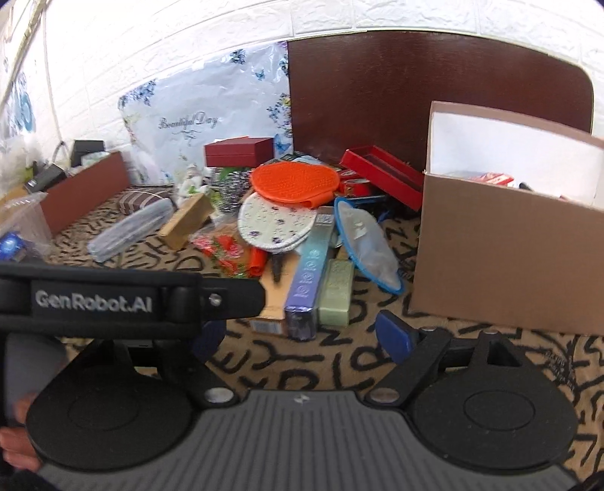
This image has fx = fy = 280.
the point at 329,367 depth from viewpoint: 7in
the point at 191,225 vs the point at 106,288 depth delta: 11in
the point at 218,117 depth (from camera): 19in
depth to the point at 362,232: 9in
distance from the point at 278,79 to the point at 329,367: 16in
